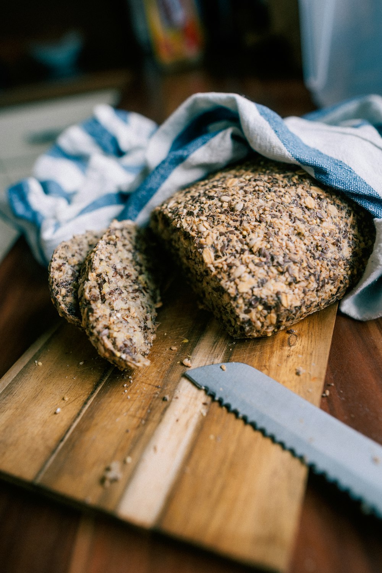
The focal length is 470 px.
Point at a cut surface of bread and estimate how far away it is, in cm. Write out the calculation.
Location: (120, 296)
Edges: (116, 222), (123, 368)
Size in pixels = sqrt((123 - 116)^2 + (368 - 222)^2) = 146 px
True size: about 9.0 cm
Depth = focal length * true size / size in pixels = 470 * 9.0 / 146 = 29.0 cm
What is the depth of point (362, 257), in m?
0.299
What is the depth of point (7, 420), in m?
0.275
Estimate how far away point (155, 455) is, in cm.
24.7
